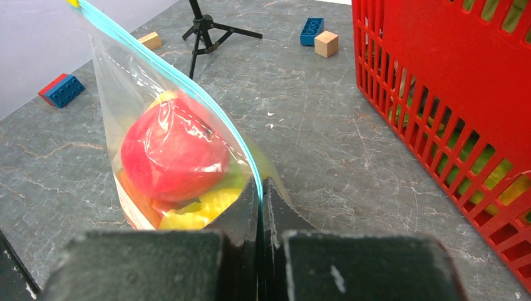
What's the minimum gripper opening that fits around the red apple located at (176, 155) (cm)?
7.0cm

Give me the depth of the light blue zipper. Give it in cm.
16.8cm

